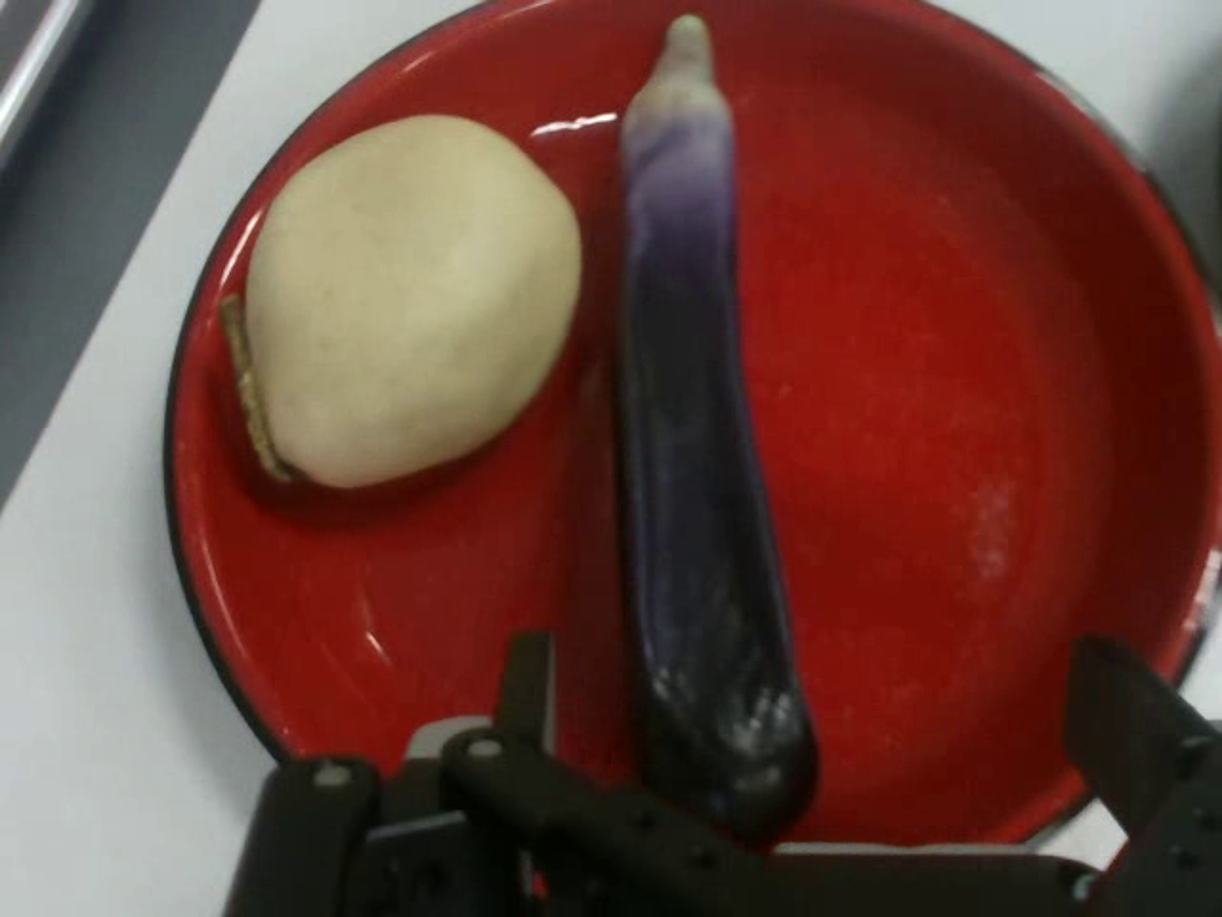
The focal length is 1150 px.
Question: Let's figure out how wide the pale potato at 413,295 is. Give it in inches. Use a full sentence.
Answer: To grasp the pale potato at 413,295, the gripper must open about 3.3 inches.

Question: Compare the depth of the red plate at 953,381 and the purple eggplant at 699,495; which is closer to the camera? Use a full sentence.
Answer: Between the red plate at 953,381 and the purple eggplant at 699,495, the one closer to the camera is the purple eggplant.

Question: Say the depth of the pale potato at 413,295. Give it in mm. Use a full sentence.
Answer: The distance between the lens and the pale potato at 413,295 is 247 millimeters.

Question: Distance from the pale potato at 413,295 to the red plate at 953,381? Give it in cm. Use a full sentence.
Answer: A string stretched from the red plate at 953,381 to the pale potato at 413,295 would measure 13.8 centimeters.

